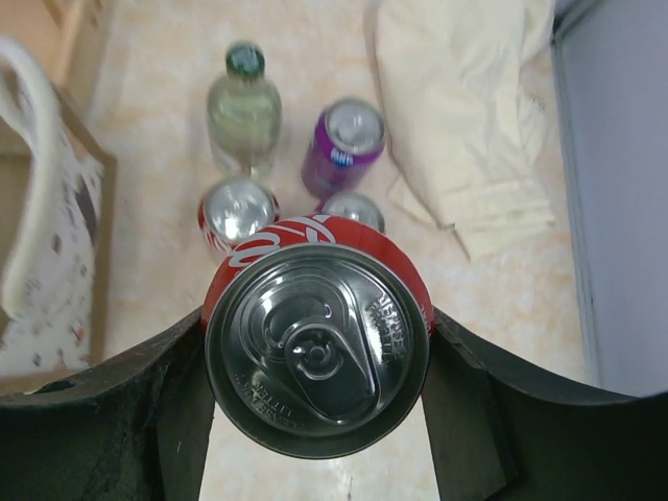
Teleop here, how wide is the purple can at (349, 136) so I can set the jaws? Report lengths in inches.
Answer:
2.2
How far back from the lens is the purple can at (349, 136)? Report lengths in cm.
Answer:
34.7
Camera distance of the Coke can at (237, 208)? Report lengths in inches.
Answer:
12.3
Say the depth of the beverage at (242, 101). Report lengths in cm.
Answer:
30.9
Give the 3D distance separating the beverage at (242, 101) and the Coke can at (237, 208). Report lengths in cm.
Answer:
8.1
